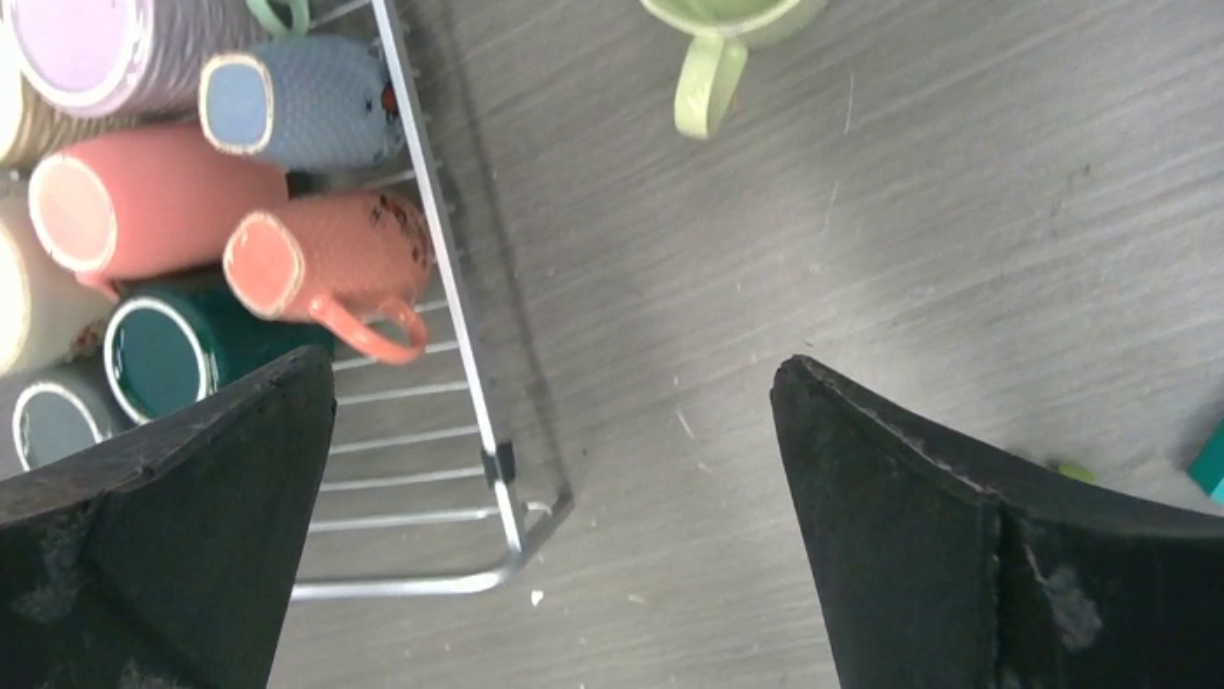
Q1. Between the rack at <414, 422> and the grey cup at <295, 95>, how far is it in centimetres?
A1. 23.1 centimetres.

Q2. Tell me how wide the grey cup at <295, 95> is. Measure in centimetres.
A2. 5.8 centimetres.

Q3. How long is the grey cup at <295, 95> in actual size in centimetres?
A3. 8.7 centimetres.

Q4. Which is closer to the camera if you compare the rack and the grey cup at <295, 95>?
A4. The grey cup.

